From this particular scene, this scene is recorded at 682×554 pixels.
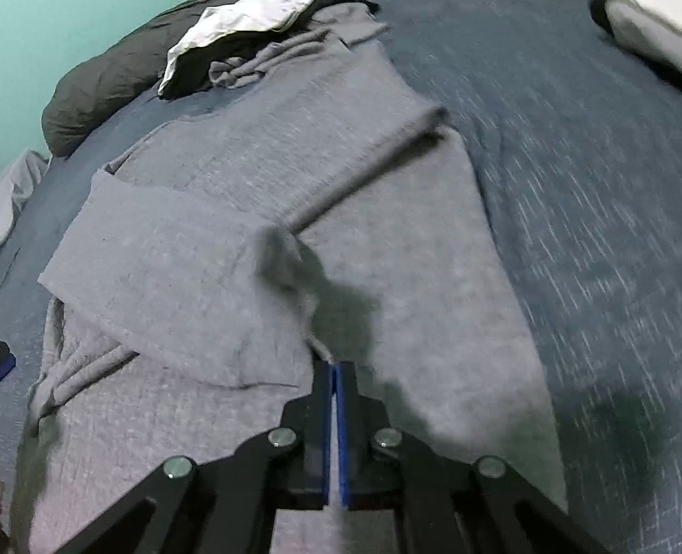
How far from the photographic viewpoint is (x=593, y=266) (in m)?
0.136

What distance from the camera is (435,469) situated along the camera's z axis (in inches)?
2.51

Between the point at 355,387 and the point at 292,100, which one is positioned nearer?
the point at 355,387

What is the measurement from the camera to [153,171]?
357 millimetres

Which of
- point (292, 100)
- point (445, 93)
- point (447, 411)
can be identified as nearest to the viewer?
point (447, 411)

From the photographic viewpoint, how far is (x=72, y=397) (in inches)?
8.27

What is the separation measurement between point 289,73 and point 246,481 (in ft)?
1.406

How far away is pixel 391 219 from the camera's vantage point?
0.196 m

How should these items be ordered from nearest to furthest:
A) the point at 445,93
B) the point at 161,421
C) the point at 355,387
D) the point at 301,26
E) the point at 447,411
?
the point at 355,387 → the point at 447,411 → the point at 161,421 → the point at 445,93 → the point at 301,26

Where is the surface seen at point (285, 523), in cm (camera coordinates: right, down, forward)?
(-2.4, 11.1, 11.8)

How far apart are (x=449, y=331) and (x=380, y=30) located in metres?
0.469

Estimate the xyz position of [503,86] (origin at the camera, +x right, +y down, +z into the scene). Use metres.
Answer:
(0.146, -0.172, 0.238)

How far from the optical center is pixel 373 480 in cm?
6.6

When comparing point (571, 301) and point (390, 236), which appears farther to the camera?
point (390, 236)

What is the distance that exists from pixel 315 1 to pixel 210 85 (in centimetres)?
24.4

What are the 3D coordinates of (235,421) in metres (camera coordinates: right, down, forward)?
(-0.055, 0.075, 0.156)

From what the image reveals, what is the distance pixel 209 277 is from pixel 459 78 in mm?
284

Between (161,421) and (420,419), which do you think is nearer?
(420,419)

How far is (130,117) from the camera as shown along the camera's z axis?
0.627 metres

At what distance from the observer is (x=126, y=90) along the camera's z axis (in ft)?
2.312

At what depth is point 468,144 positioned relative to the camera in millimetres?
216

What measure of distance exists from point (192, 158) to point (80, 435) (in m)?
0.301
